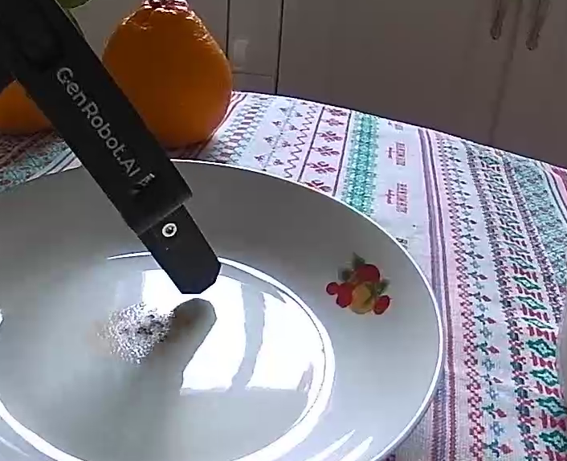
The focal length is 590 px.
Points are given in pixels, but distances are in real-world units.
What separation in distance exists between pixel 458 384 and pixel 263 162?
0.629 feet

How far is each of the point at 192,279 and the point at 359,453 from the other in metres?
0.08

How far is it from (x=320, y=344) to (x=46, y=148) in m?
0.23

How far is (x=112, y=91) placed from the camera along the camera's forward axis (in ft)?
0.48

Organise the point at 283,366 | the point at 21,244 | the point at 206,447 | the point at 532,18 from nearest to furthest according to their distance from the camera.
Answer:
the point at 206,447
the point at 283,366
the point at 21,244
the point at 532,18

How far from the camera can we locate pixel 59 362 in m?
0.19

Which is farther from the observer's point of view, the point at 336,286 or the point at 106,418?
the point at 336,286

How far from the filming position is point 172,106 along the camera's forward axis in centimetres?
33.8

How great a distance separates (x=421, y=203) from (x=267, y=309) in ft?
0.51

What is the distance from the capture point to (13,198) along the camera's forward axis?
8.86 inches

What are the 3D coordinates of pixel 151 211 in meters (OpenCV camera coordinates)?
(-0.036, -0.006, 0.161)

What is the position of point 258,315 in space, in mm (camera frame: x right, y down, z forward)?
(-9, 31, 220)

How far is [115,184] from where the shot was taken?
15.4 cm

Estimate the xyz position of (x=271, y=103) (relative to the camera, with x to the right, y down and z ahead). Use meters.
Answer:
(-0.007, -0.098, 0.452)

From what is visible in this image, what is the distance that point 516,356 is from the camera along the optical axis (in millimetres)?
233

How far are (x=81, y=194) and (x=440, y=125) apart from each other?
854 mm

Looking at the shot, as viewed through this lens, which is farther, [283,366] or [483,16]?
[483,16]

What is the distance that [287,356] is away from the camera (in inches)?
8.02

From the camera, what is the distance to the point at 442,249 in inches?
11.80

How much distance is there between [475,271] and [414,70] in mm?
749

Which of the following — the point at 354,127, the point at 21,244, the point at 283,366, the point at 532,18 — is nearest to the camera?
the point at 283,366

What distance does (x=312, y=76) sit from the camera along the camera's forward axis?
992 mm

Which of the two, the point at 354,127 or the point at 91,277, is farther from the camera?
the point at 354,127
